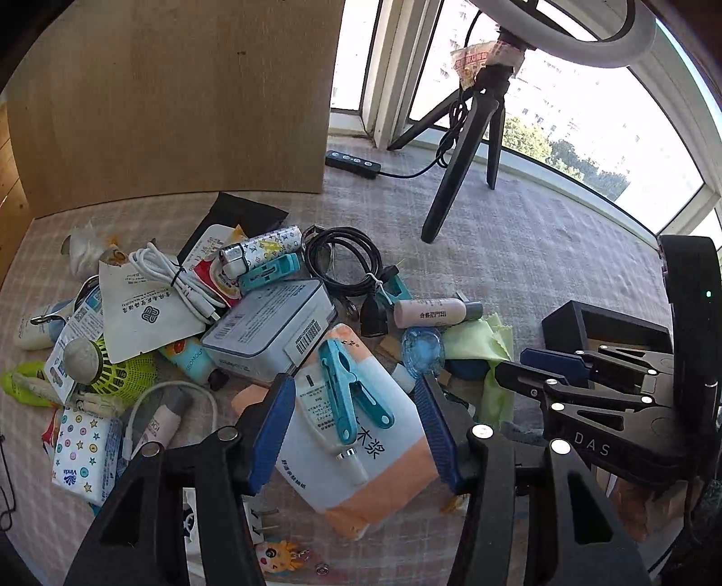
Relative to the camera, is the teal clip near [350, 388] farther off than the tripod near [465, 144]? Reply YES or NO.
NO
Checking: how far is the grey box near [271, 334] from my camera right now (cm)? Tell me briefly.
Somewhere near 13 centimeters.
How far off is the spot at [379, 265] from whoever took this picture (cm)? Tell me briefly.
Roughly 21 centimeters from the viewpoint.
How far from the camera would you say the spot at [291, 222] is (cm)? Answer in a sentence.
It's 25 centimeters away.
